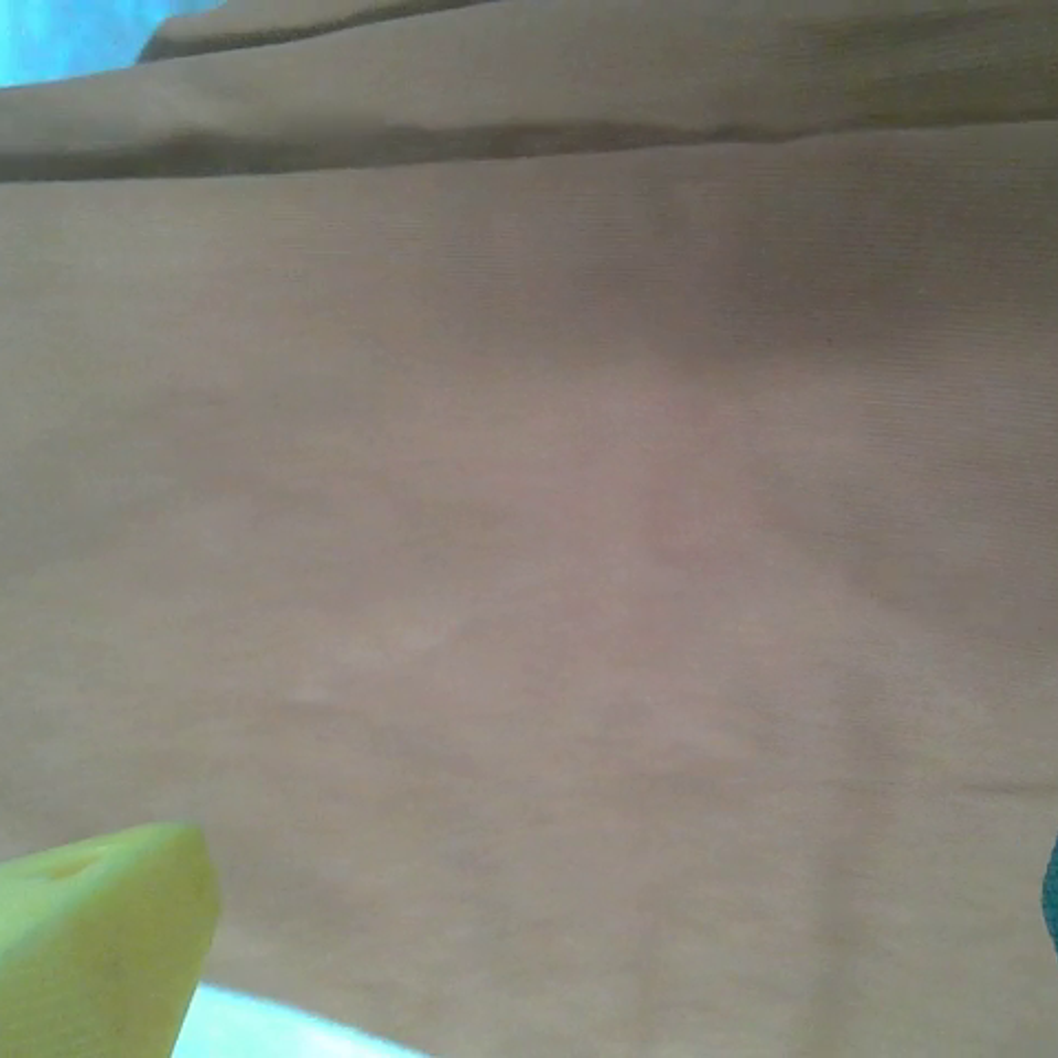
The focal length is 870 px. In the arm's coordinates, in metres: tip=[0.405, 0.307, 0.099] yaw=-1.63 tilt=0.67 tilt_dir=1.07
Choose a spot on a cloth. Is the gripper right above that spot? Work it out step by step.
Cloth: pixel (629, 574)
Where the gripper would land: (902, 659)
Offset right in the image ≈ -0.062 m
Offset up in the image ≈ 0.008 m
Image right, in the arm's axes = (cos(yaw), sin(yaw)) = (cos(-1.63), sin(-1.63)) = (-0.059, -0.998)
Image up, in the arm's axes = (-sin(yaw), cos(yaw)) = (0.998, -0.059)
Move = offset right × image right + offset up × image up = -0.062 × (-0.059, -0.998) + 0.008 × (0.998, -0.059) = (0.012, 0.061) m
New position = tip + move = (0.405, 0.307) + (0.012, 0.061) = (0.417, 0.368) m
Length of the move = √(0.012² + 0.061²) = 0.062 m
Lined up (within 0.02 m)? 0.062 ≥ 0.02, so no
